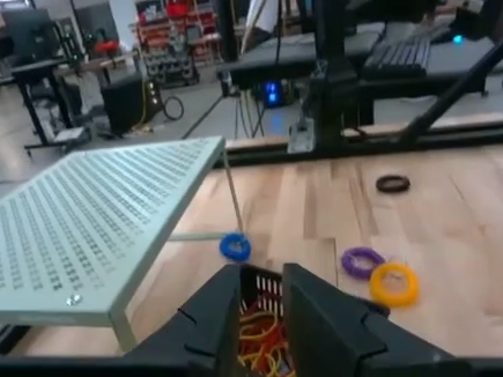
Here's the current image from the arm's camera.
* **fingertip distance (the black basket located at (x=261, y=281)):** 28.7 cm
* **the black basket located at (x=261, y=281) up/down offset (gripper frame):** 14.7 cm down
